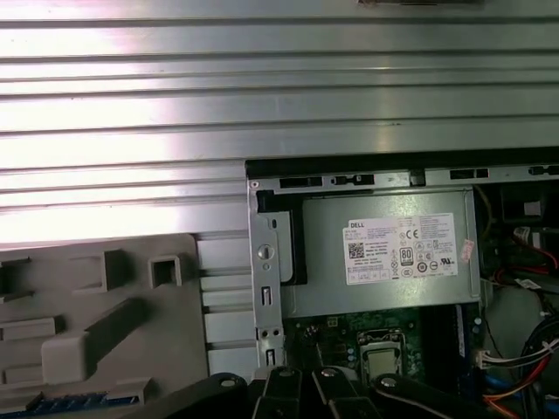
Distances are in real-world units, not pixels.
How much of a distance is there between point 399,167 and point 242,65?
0.243 m

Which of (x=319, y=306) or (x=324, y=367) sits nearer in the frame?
(x=324, y=367)

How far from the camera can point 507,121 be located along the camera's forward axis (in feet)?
1.340

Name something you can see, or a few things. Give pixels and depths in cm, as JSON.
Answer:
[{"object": "grey moulded tray", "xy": [106, 288], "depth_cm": 32.1}]

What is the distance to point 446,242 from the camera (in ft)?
0.762

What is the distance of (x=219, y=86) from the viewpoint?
38.2cm

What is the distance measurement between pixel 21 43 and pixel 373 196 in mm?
406

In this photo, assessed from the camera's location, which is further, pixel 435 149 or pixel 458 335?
pixel 435 149

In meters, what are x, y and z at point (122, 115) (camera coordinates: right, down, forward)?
(-0.170, -0.106, 0.373)

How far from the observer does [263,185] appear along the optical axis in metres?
0.214

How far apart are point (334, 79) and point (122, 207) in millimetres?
274

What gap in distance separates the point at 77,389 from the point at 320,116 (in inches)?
15.34

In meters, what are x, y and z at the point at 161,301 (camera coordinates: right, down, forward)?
(-0.125, 0.093, 0.363)

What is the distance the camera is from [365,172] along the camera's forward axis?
21.9 cm

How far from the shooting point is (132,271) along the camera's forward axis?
1.189 feet

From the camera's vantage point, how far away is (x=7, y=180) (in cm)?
36.2

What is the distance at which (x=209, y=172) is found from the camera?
37.8cm

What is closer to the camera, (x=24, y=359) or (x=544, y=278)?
(x=544, y=278)
